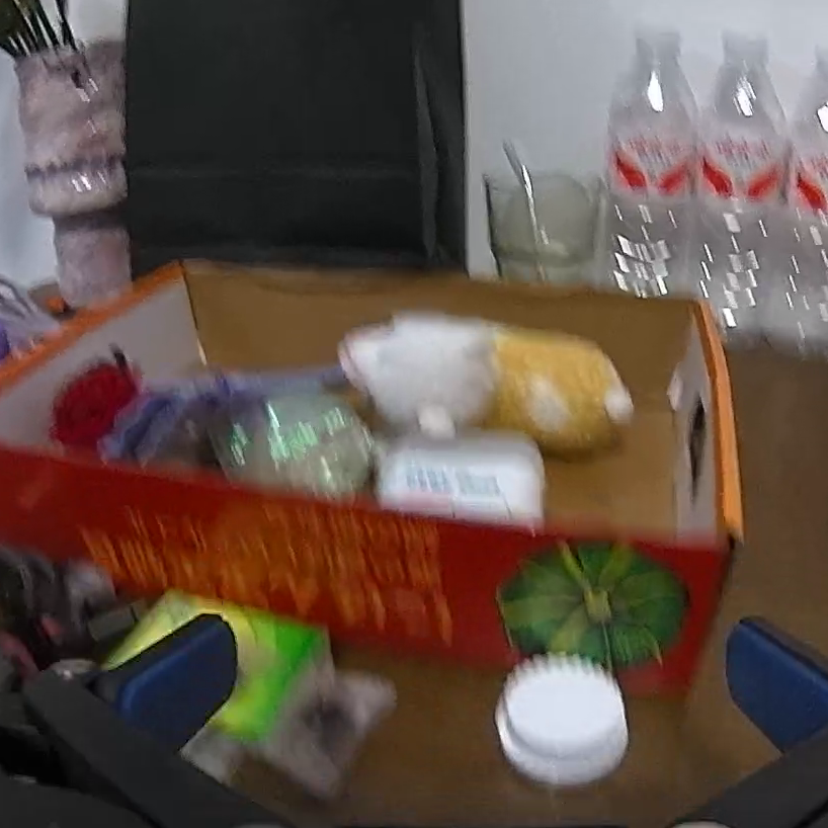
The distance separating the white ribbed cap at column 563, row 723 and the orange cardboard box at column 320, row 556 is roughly 10 cm.
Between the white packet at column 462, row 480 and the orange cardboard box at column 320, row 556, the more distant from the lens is the white packet.
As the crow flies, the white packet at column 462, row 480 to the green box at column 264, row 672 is 10 cm.
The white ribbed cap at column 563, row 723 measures 4 cm across.
